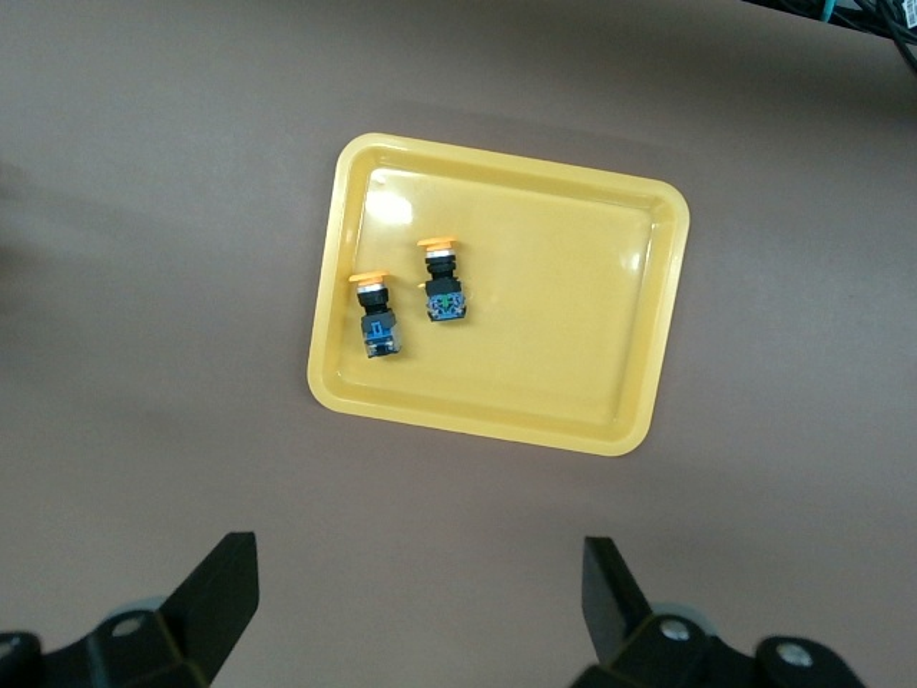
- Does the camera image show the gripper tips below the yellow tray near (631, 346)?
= yes
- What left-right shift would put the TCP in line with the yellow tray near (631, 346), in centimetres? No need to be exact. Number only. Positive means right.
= 18
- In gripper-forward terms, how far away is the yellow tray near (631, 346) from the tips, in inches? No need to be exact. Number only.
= 15
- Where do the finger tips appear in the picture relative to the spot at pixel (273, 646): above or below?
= above
